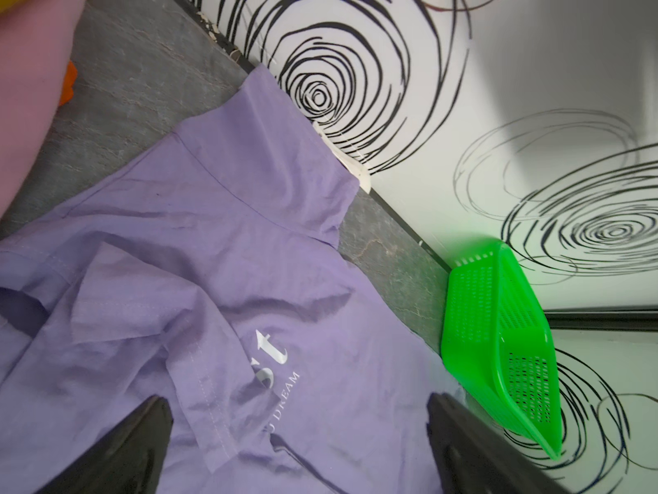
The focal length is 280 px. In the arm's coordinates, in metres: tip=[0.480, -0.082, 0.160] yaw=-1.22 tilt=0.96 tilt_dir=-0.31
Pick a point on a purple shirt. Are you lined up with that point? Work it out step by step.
Purple shirt: pixel (205, 302)
Where the gripper would land if it went straight down: (165, 361)
Gap right in the picture ≈ 0.027 m
Gap up in the picture ≈ 0.041 m
Picture right, in the arm's axes = (cos(yaw), sin(yaw)) = (cos(-1.22), sin(-1.22)) = (0.344, -0.939)
Picture up, in the arm's axes = (-sin(yaw), cos(yaw)) = (0.939, 0.344)
Move = gap right · picture right + gap up · picture up = 0.027 · (0.344, -0.939) + 0.041 · (0.939, 0.344) = (0.048, -0.011) m
Target = tip + move = (0.480, -0.082) + (0.048, -0.011) = (0.528, -0.093) m
Distance to move = √(0.048² + (-0.011)²) = 0.049 m
Lined up (within 0.02 m)? 0.049 ≥ 0.02, so no
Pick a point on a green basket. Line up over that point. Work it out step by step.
Green basket: pixel (496, 345)
Where the gripper would land if it went straight down: (165, 361)
Gap right in the picture ≈ 0.420 m
Gap up in the picture ≈ -0.008 m, after correcting for the viewing angle (in raw pixels, the point is above the landing spot)
Picture right, in the arm's axes = (cos(yaw), sin(yaw)) = (cos(-1.22), sin(-1.22)) = (0.344, -0.939)
Picture up, in the arm's axes = (-sin(yaw), cos(yaw)) = (0.939, 0.344)
Move = gap right · picture right + gap up · picture up = 0.420 · (0.344, -0.939) + (-0.008) · (0.939, 0.344) = (0.137, -0.397) m
Target = tip + move = (0.480, -0.082) + (0.137, -0.397) = (0.617, -0.479) m
Distance to move = √(0.137² + (-0.397)²) = 0.420 m
Lined up before moving (within 0.02 m)? 0.420 ≥ 0.02, so no
